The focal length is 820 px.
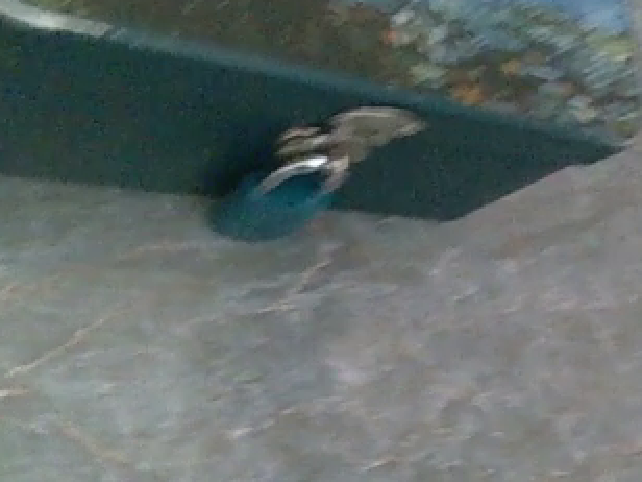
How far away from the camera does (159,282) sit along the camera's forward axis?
0.217 meters

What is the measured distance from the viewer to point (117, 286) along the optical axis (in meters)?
0.211

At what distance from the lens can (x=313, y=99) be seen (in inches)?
6.81

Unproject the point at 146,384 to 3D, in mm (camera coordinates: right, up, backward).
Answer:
(-43, -36, -208)

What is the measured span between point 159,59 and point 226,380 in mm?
96

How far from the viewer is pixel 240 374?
22.1 cm

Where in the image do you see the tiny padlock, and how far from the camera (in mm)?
(284, 184), 209 mm

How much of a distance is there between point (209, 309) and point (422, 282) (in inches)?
2.93

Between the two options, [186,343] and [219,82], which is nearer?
[219,82]

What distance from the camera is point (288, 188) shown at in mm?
211

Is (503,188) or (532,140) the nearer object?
(532,140)

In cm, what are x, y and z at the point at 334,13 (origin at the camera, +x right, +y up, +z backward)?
(0.3, 4.6, -17.3)

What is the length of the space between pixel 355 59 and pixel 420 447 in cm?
12.5

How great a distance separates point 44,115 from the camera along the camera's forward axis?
0.173 m

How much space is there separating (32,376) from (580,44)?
16.0cm

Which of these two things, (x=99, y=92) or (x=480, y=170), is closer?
(x=99, y=92)

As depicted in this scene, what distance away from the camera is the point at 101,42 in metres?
0.145

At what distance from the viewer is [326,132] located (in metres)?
0.187
